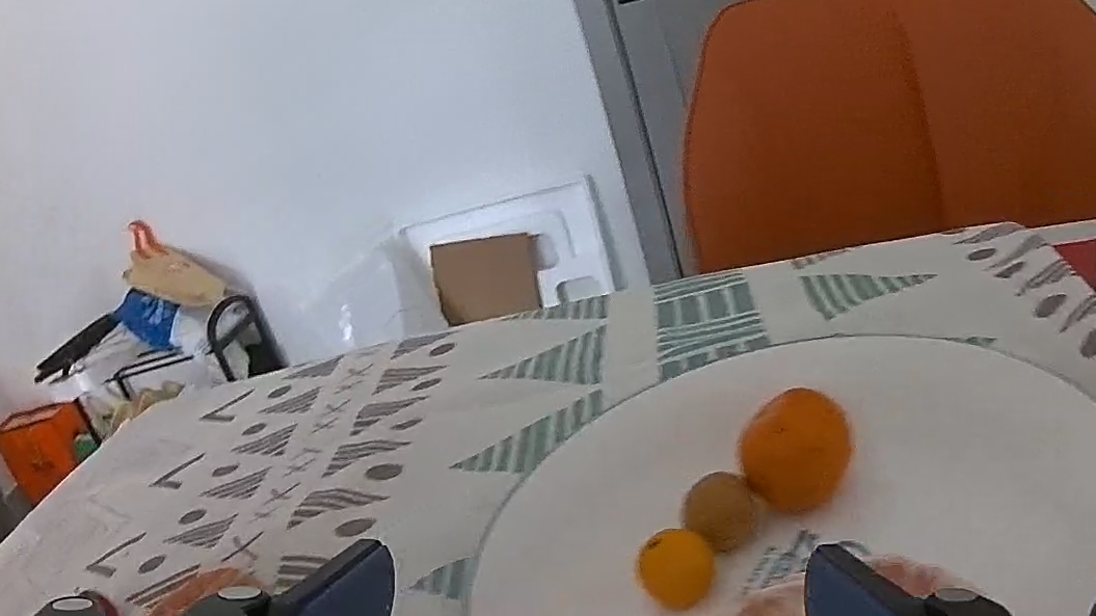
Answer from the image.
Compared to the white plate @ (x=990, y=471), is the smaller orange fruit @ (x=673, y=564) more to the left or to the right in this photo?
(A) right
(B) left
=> (B)
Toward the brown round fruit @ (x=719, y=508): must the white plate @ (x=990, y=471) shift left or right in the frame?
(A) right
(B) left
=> (B)
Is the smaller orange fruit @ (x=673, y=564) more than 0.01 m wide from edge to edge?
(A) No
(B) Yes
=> (B)
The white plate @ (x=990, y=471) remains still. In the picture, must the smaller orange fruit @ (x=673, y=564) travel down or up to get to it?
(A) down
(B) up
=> (B)
